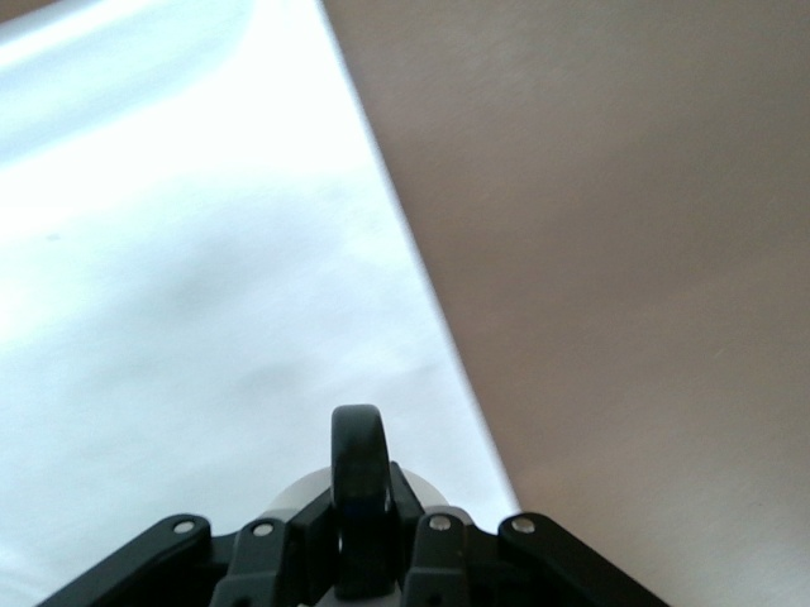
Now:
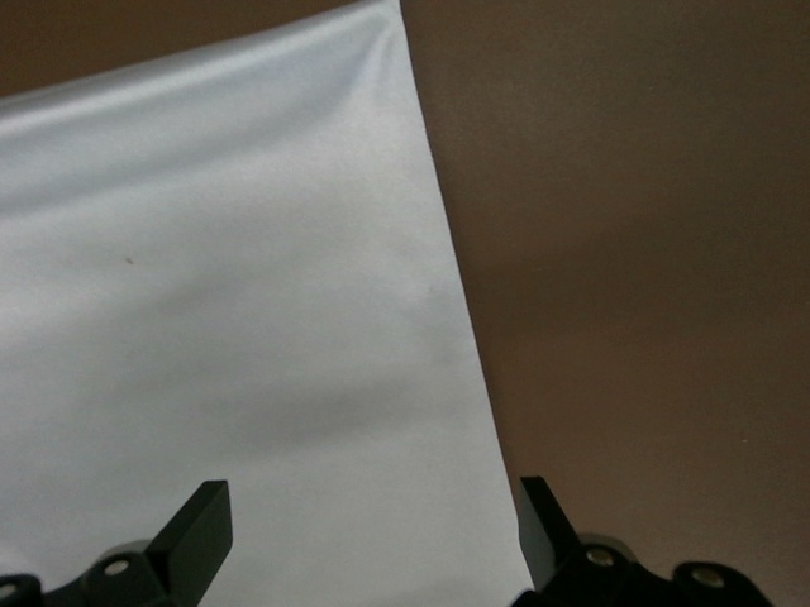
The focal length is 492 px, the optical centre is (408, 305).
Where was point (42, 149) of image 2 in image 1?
out of view
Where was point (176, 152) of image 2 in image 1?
[73, 115]
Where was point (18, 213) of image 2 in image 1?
out of view
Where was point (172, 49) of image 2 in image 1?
out of view
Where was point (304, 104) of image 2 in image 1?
[200, 48]
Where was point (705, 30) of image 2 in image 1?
out of view
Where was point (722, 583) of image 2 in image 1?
on the gripper
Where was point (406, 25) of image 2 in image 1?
out of view
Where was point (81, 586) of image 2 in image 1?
on the gripper
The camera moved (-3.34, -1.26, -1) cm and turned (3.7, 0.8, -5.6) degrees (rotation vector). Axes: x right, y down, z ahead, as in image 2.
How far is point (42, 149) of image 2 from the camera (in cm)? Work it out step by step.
Match in image 1: out of view, so can't triangulate
Depth ≈ 22.1 cm
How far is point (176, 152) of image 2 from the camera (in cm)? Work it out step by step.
Match in image 1: (73, 115)
Lens distortion: small
Corrected for the turn = (73, 115) rotated by (-3.7, -0.8, 5.6) degrees = (90, 118)
Disparity in x = 90 − 176 = -86 px
Pixels from centre = 90 − 408 = -318 px
Depth = (focal length × move right − pixels from centre × move ahead) ÷ disparity = (492 × (-3.34) − (-318) × (-1)) ÷ (-86) = (-1643.28 − 318) ÷ (-86) = -1961.28 ÷ (-86) = 22.8 cm
